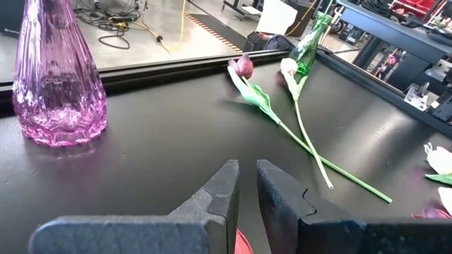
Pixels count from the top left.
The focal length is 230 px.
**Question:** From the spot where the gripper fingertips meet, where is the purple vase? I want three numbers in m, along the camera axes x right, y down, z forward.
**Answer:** [-0.139, -0.047, 0.064]

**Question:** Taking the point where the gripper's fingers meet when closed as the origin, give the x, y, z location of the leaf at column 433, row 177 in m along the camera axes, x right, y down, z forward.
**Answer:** [0.314, 0.057, 0.247]

